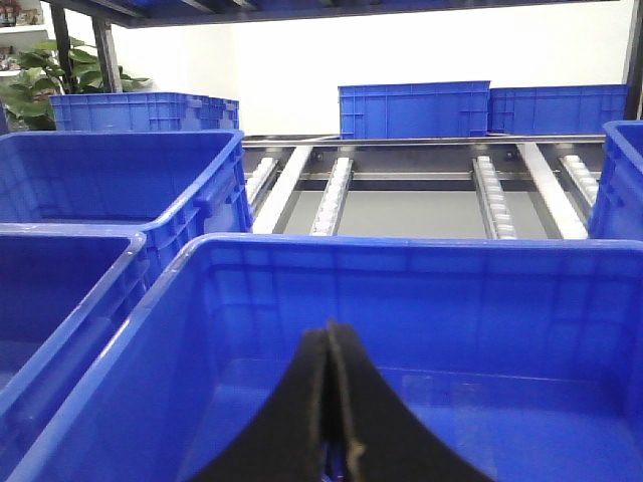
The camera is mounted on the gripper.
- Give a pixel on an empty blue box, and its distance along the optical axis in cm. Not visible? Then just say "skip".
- (402, 246), 46cm
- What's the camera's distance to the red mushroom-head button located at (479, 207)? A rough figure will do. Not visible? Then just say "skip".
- skip
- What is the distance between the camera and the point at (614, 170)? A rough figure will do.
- Approx. 65cm.
